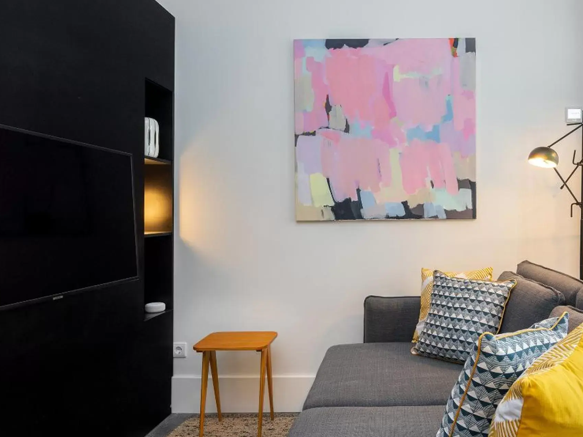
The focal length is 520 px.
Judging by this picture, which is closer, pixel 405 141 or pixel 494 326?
pixel 494 326

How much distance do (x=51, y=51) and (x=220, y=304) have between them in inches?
67.7

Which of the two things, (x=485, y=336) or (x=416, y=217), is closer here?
(x=485, y=336)

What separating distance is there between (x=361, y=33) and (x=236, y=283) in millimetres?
1710

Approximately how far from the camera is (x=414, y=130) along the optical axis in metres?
3.09

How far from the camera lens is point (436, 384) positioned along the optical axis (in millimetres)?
2093

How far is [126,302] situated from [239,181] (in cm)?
98

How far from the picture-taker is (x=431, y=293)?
2617 mm

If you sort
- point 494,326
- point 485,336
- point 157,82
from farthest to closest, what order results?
point 157,82, point 494,326, point 485,336

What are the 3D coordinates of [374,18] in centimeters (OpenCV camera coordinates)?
(51, -122, 313)

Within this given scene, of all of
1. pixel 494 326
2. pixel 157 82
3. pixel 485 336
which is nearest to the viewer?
pixel 485 336

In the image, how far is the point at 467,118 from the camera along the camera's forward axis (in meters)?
3.07

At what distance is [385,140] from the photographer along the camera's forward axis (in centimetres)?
311

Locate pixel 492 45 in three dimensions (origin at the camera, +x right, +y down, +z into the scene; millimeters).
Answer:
(1224, -1052, 3067)

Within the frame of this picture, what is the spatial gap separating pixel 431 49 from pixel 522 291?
1611 millimetres

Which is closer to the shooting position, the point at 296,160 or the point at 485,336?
the point at 485,336

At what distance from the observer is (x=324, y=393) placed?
6.92 ft

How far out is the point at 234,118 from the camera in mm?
3231

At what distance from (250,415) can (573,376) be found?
2.39 metres

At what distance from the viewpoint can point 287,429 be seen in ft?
9.60

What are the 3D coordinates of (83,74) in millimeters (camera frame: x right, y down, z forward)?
(-887, -625, 2326)

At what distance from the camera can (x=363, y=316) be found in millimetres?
3156

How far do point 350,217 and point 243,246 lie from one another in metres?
0.68
